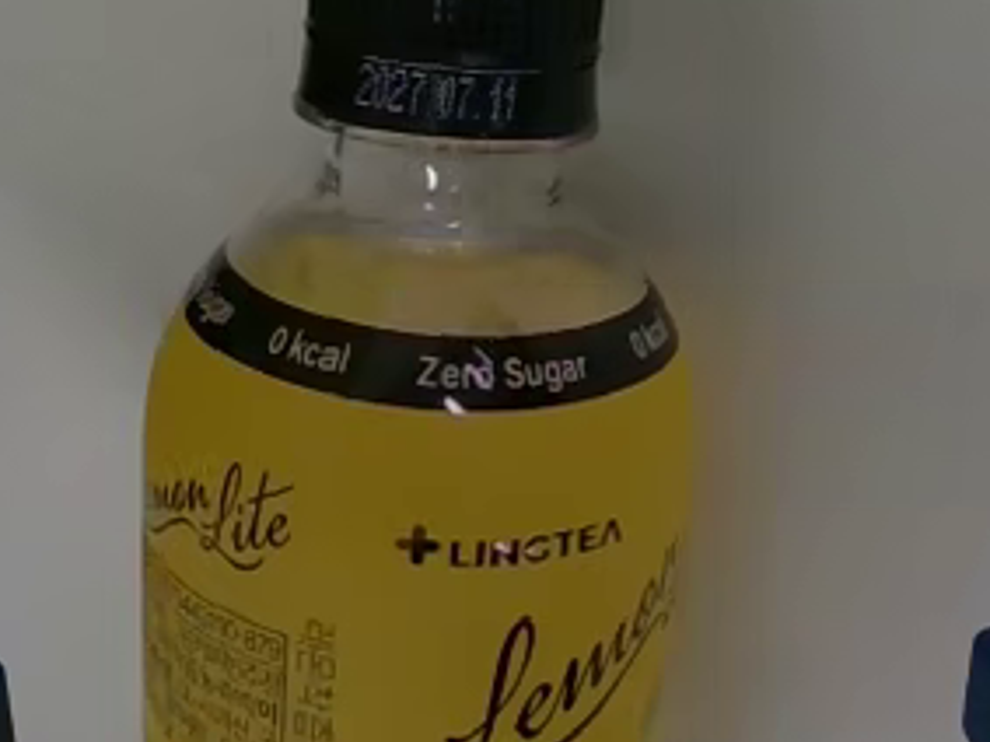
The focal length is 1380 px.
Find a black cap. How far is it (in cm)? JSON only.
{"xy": [400, 15], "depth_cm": 13.4}
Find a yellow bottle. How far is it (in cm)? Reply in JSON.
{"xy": [418, 498], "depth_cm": 13.1}
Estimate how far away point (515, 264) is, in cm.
14.0
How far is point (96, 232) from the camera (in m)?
0.22
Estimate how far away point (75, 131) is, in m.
0.22
